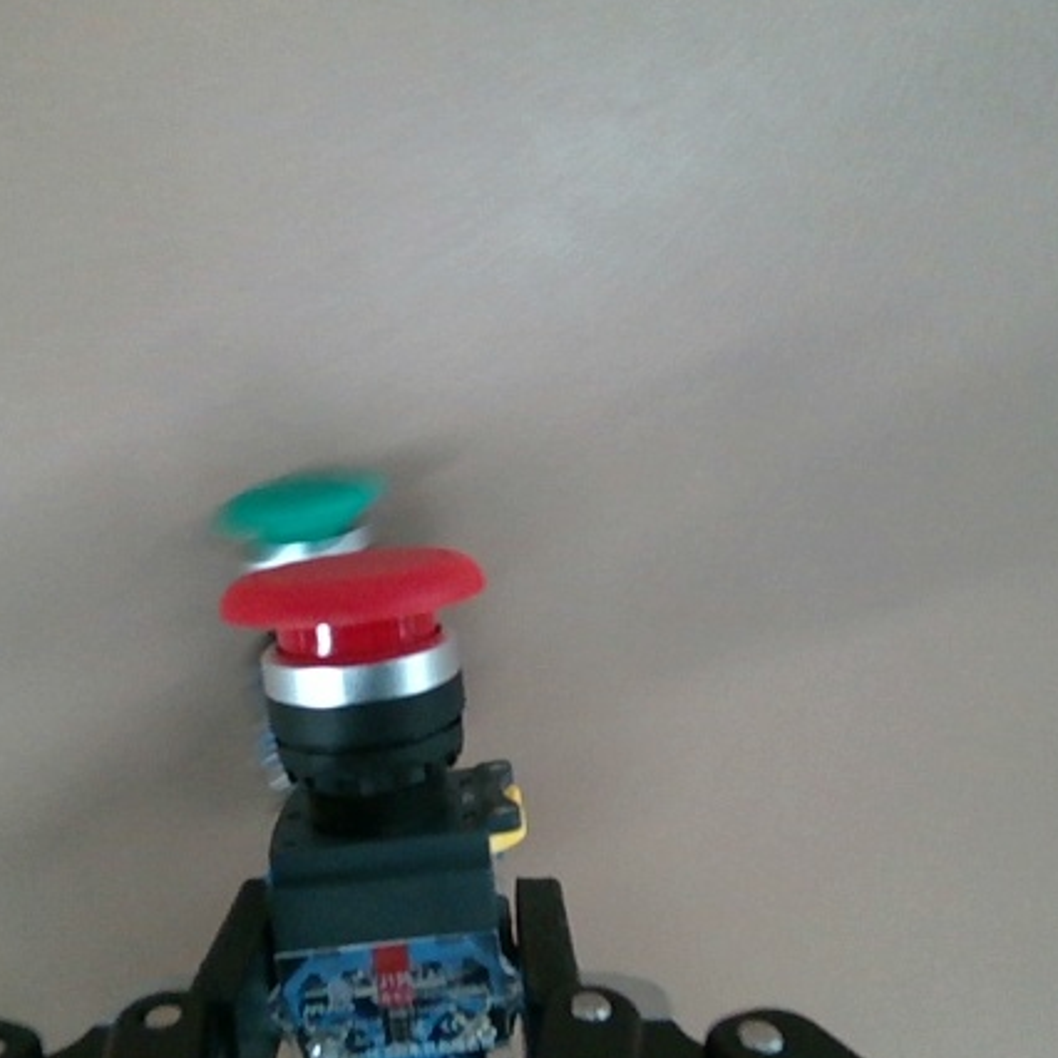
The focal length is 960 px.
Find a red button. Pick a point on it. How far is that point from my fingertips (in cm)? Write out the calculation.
Where the fingertips would meet: pixel (399, 927), depth ≈ 16.4 cm
Red button: pixel (353, 609), depth ≈ 14.2 cm
Forward = object depth - fingertip depth = 14.2 - 16.4 = -2.2 cm
Right of the fingertips ≈ -0.5 cm
Down from the fingertips ≈ -5.5 cm
Straight-line distance = sqrt(forward^2 + right^2 + down^2) = sqrt((-2.2)^2 + (-0.5)^2 + (-5.5)^2) = 5.9 cm
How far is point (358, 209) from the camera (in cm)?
24.1
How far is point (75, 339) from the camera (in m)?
0.25
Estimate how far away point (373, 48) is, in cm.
23.3
